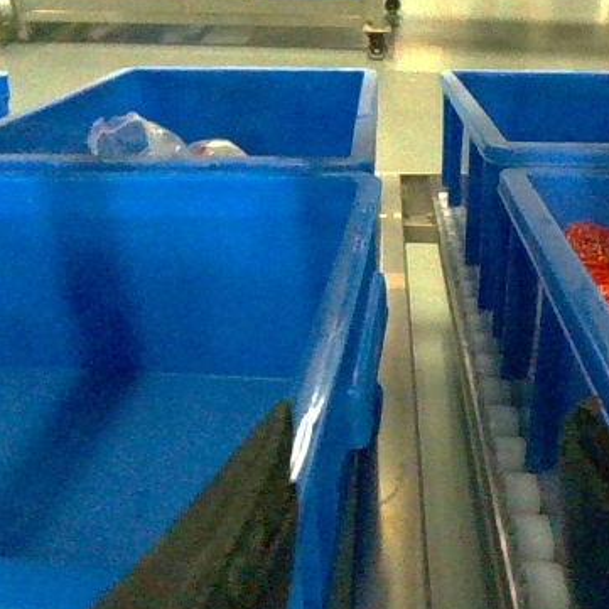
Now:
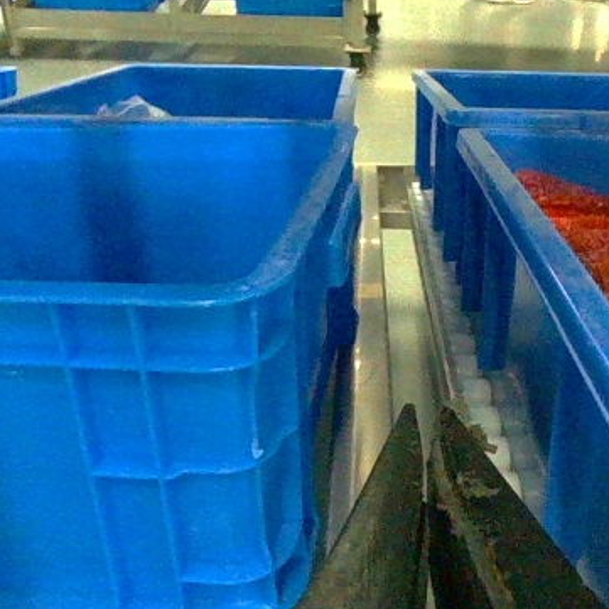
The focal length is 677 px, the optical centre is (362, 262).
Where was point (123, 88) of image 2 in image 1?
[122, 97]
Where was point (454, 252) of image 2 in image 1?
[492, 299]
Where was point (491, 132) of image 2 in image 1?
[538, 173]
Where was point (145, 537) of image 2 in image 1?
out of view
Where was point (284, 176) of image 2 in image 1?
[294, 232]
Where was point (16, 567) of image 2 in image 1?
out of view
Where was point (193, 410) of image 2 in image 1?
out of view
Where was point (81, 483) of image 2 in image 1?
out of view
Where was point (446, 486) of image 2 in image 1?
on the gripper
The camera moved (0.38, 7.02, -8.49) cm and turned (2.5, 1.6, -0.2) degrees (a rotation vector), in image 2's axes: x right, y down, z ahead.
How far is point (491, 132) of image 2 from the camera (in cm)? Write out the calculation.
Match in image 1: (538, 173)
Lens distortion: small
Without the rotation = (538, 173) rotated by (-2.5, -1.6, 0.2) degrees = (517, 204)
Shift in y = 204 - 132 = 72 px
Pixels from centre = 204 - 262 = -58 px
Depth = (focal length * move down - pixels from centre * move ahead) / shift = (677 * 7.02 - (-58) * (-8.49)) / 72 = (4752.54 - 492.42) / 72 = 4260.12 / 72 = 59.2 cm
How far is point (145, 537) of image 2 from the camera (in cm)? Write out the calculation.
Match in image 1: out of view, so can't triangulate
Depth: about 27.2 cm
